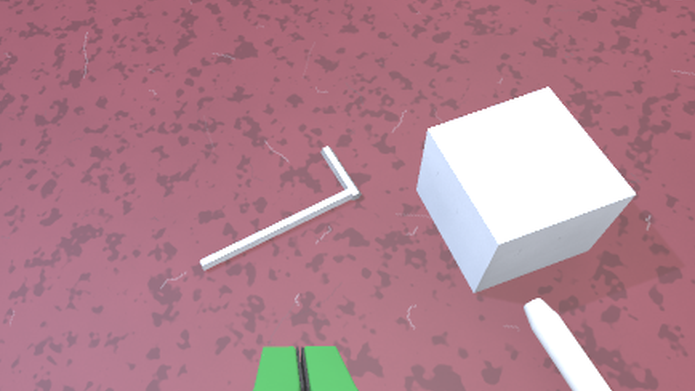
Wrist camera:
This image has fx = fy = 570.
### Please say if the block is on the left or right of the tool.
right

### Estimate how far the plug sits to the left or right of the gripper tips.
right: 8.6 centimeters

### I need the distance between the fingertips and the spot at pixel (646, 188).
about 15.1 centimeters

